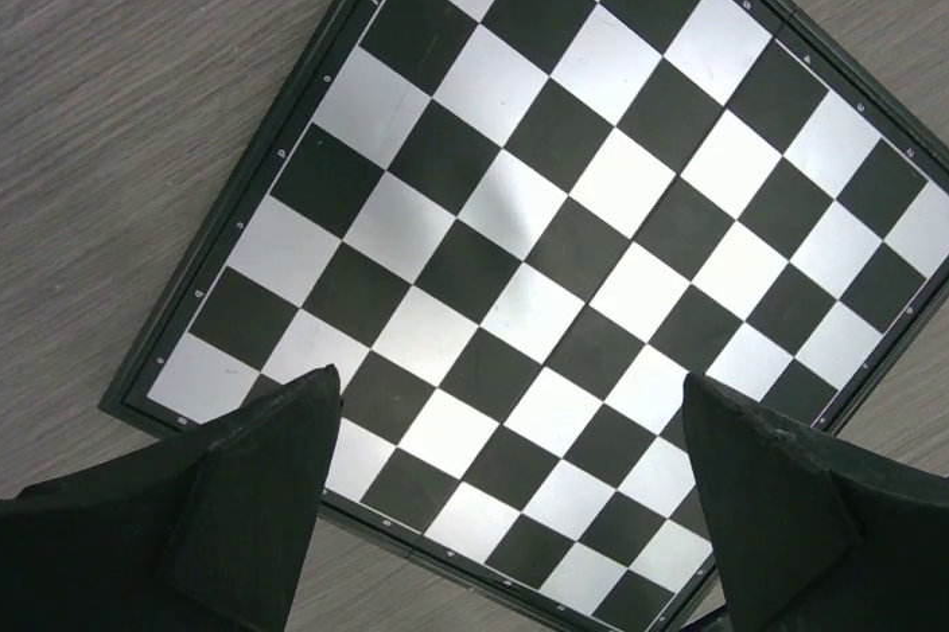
Along the approach vector, what's the offset from the TCP to the black-and-white chessboard at <584, 198>? I need it in cm. No need to be exact. Spell it out.
twelve centimetres
Is the gripper pointing at the black-and-white chessboard at <584, 198> tightly enough, meaning within 2 centimetres? (yes/no)
no
